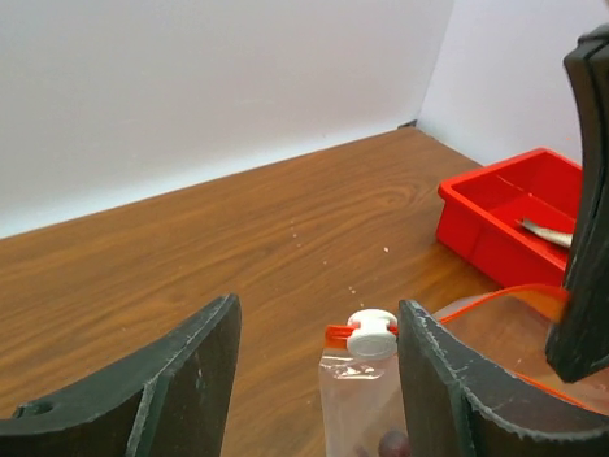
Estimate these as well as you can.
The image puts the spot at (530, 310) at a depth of 18.5cm.
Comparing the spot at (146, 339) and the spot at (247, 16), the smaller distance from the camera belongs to the spot at (146, 339).
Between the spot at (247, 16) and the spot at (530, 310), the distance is 51.9cm.
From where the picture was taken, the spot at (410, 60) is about 87.5cm away.
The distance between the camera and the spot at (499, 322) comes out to 18.3cm.
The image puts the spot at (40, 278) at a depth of 48.1cm.
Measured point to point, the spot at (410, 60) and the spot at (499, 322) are 77.5cm apart.
